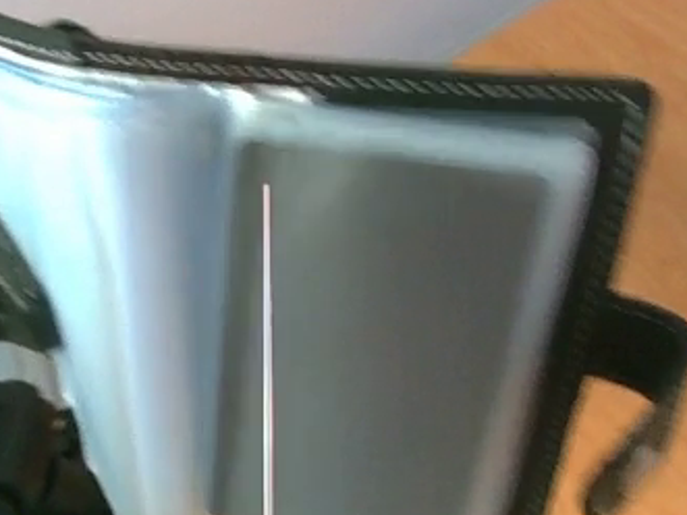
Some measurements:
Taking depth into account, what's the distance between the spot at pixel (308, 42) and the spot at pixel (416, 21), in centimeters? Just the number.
11.3
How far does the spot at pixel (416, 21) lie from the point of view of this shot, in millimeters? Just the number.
822
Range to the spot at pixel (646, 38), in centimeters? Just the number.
70.0
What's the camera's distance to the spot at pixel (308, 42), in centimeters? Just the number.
78.8
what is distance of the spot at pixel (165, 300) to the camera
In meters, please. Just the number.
0.142
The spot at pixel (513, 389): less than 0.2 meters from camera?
yes
